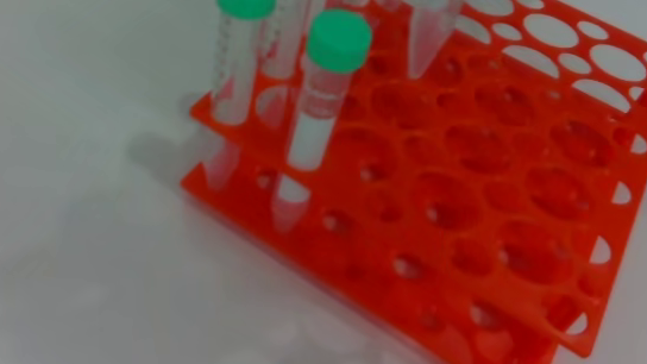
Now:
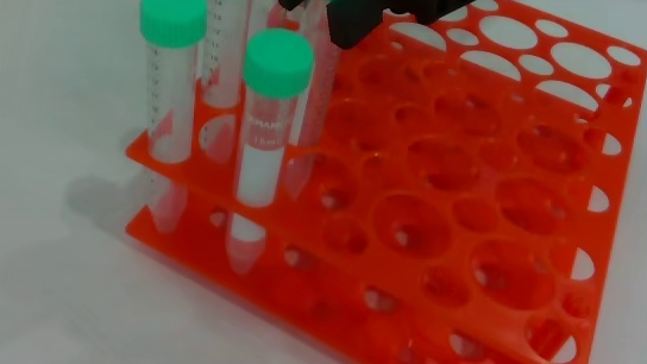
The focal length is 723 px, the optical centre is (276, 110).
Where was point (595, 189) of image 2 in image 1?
[619, 184]
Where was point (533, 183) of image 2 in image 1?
[561, 173]
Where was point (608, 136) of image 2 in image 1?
[637, 136]
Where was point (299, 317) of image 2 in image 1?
[332, 275]
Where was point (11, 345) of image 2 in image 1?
[74, 274]
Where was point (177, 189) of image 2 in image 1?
[231, 150]
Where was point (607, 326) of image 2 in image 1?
[618, 313]
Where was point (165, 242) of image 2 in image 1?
[215, 197]
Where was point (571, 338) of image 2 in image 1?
[583, 314]
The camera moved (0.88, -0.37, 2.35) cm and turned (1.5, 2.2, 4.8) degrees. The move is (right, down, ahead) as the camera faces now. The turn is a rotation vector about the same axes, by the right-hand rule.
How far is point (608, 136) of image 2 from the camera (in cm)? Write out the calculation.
Match in image 1: (637, 136)
Lens distortion: small
Corrected for the turn = (637, 136) rotated by (-1.5, -2.2, -4.8) degrees = (605, 126)
Shift in y = 126 - 136 = -10 px
Pixels from centre = 126 - 110 = 16 px
Depth = (focal length * move down - pixels from centre * move ahead) / shift = (723 * (-0.37) - 16 * 2.35) / (-10) = (-267.51 - 37.6) / (-10) = -305.11 / (-10) = 30.5 cm
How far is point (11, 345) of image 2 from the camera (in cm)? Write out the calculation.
Match in image 1: (74, 274)
Lens distortion: small
Corrected for the turn = (74, 274) rotated by (-1.5, -2.2, -4.8) degrees = (58, 314)
Shift in x = 58 - 11 = 47 px
Pixels from centre = 58 - 276 = -218 px
Depth = (focal length * move right - pixels from centre * move ahead) / shift = (723 * 0.88 - (-218) * 2.35) / 47 = (636.24 - (-512.3)) / 47 = 1148.54 / 47 = 24.4 cm
